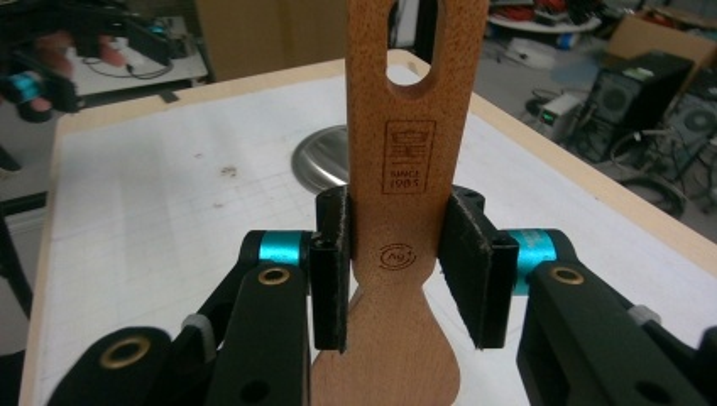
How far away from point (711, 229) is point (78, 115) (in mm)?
1801

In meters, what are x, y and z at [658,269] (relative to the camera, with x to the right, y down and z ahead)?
(0.248, 0.054, 0.300)

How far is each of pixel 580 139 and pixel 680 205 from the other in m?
0.419

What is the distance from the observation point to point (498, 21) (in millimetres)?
2482

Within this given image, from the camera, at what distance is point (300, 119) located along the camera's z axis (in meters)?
0.493

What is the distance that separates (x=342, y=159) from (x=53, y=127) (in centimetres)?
177.5

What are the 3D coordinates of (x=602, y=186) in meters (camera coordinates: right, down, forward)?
(0.259, -0.018, 0.384)

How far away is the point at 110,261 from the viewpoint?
0.316 m

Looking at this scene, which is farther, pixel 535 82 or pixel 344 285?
pixel 535 82

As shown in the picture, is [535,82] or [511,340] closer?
[511,340]

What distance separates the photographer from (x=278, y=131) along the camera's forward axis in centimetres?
47.1

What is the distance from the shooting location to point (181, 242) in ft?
1.086

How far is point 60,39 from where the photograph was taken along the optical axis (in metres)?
0.288

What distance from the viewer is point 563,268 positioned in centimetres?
7.1

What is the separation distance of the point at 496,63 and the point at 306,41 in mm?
1199

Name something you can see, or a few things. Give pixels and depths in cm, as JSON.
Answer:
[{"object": "spatula", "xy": [405, 170], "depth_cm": 8.7}]

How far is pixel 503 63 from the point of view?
2273mm

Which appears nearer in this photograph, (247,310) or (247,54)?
(247,310)
